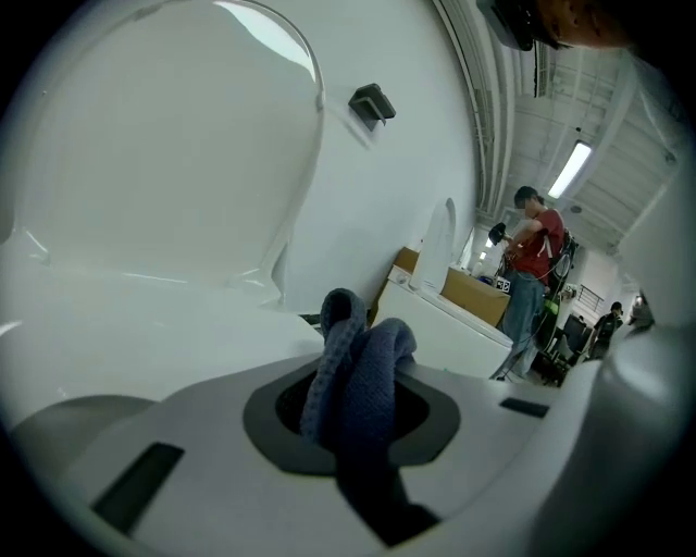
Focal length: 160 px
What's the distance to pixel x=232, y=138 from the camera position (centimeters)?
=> It's 12.1 centimeters away.
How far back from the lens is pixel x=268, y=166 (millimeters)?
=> Close to 160 millimeters.
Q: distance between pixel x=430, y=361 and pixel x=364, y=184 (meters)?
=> Approximately 0.838 meters.
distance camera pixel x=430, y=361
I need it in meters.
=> It's about 0.612 meters away.
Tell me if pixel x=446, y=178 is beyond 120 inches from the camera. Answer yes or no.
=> No.
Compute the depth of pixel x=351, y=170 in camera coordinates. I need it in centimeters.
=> Looks like 60.8 centimeters.
